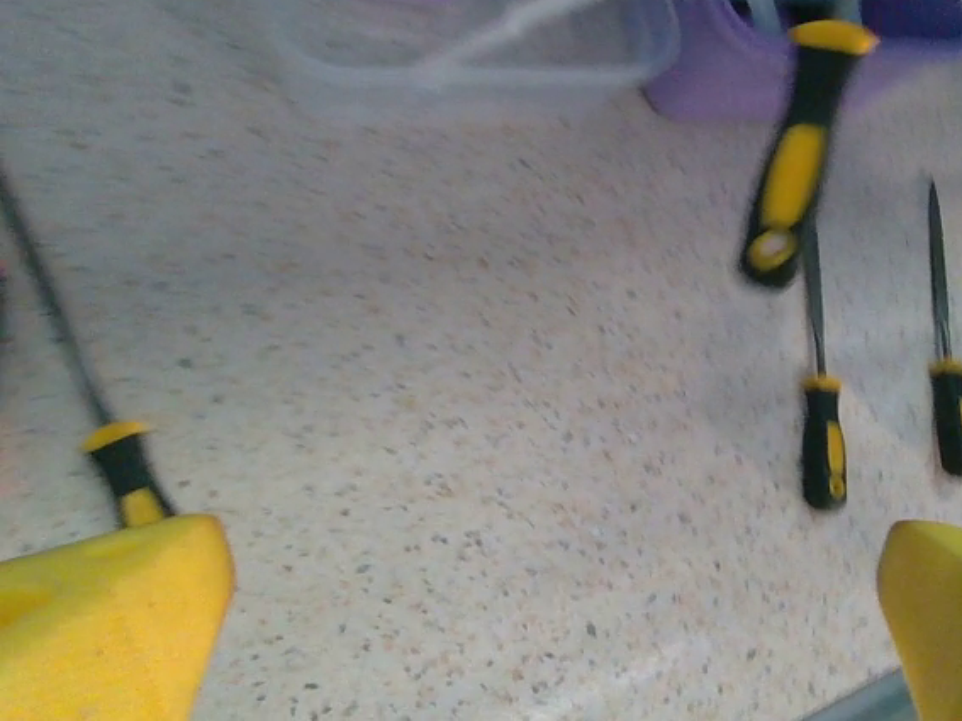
**If the purple case near [730, 72] gets towed away from the middle of the image, which side goes last, right or left?**
left

**Sorting the yellow-black screwdriver near [114, 448] and the yellow-and-black-handled screwdriver near [956, 419] by pixel x in ascending order, which comes first, the yellow-and-black-handled screwdriver near [956, 419] or the yellow-black screwdriver near [114, 448]?**
the yellow-black screwdriver

**If the arm is centered on the yellow-and-black-handled screwdriver near [956, 419] and needs to be centered on the yellow-black screwdriver near [114, 448], does it move left or right in the camera view?**
left

**If they were matching objects, which would take up more pixels in this wrist-camera shot, the yellow-black screwdriver near [114, 448] or the yellow-and-black-handled screwdriver near [956, 419]?**
the yellow-black screwdriver

**After the wrist spins the camera 360 degrees about its viewing axis, where does the purple case near [730, 72] appear, right or left?**
right

